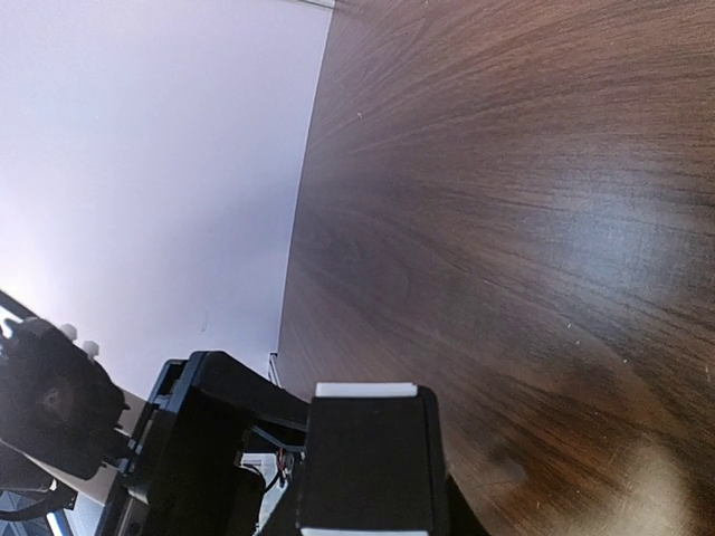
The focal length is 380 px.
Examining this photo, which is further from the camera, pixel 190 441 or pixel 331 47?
pixel 331 47

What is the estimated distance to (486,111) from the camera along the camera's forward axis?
0.18 meters

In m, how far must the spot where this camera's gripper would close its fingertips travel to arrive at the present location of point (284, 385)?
0.54

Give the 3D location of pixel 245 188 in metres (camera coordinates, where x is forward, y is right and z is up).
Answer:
(0.660, -0.214, 0.141)

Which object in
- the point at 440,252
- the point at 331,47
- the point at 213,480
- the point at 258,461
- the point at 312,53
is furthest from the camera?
the point at 258,461

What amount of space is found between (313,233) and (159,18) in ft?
1.76

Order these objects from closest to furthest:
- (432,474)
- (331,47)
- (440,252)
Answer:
(432,474) < (440,252) < (331,47)

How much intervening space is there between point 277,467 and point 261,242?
40.1cm

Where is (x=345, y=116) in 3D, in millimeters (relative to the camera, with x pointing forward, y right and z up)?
(418, -20, 173)

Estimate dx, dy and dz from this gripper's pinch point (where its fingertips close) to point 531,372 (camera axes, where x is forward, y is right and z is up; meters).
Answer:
(0.043, 0.065, 0.013)

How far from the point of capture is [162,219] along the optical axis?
0.62 meters

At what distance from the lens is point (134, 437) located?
129 mm

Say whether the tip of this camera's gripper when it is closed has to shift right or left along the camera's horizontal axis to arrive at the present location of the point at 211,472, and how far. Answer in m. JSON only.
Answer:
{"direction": "left", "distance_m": 0.065}

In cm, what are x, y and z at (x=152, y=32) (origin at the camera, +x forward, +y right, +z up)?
(54.1, -39.4, 43.6)

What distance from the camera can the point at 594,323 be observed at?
110 mm

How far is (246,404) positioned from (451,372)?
105 mm

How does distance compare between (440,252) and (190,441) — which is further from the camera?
(440,252)

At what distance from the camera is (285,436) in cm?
15.4

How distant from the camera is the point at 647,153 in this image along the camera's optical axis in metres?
0.09

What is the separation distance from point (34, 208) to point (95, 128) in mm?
194

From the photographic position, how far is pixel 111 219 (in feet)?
1.92

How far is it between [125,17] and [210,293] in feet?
1.88

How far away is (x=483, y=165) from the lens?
0.18 meters

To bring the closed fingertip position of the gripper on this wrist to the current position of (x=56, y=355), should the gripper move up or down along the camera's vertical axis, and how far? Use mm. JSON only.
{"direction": "up", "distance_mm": 29}

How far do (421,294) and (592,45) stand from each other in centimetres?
16.1

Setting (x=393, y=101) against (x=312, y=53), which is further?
(x=312, y=53)

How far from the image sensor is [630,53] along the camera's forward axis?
0.10 meters
